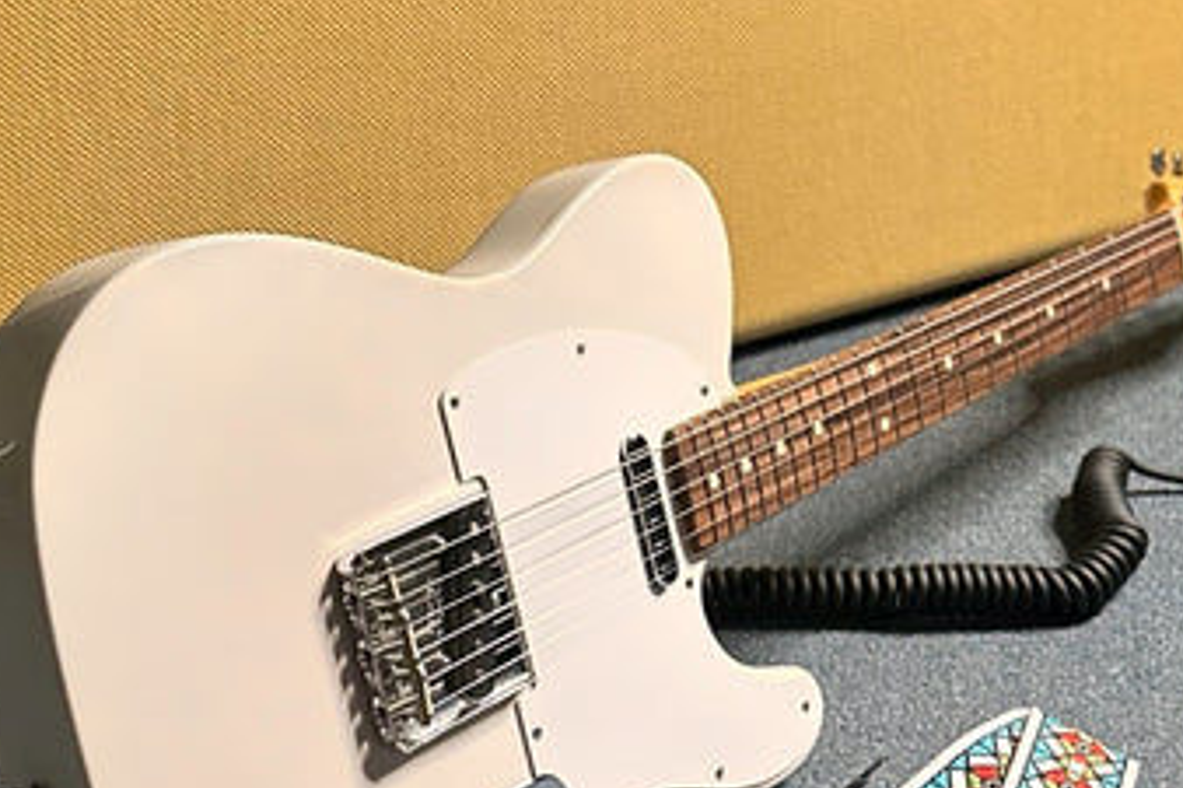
Report the depth value at the guitar bridge. Measure in metres. No need to be exact. Reply in plain English.
The estimated depth of the guitar bridge from the camera is 1.6 m.
How much distance separates the camera from the guitar neck? Measure in metres. No need to be exact. Reply in plain English.
The guitar neck lies at roughly 1.8 m from the camera.
What depth would a depth sensor at the camera report for the electric guitar? Measure in metres. No need to be exact. Reply in plain English.
From the viewpoint of this photo, the electric guitar is 1.6 m away.
Find the distance between point (936, 225) and the camera. Measure in metres. No need to be exact. Reply in plain English.
The distance between the camera and point (936, 225) comes out to 2.3 m.
How far away does point (92, 386) sit from the point where this was shot? Measure in metres. No need to be exact. Reply in plain English.
The image puts point (92, 386) at a depth of 1.5 m.
